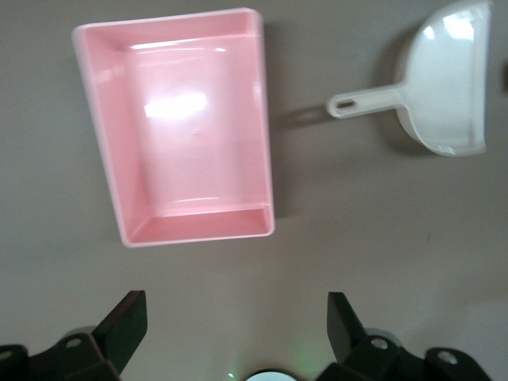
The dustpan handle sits 0.477 m from the camera.
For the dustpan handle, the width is 0.034 m.
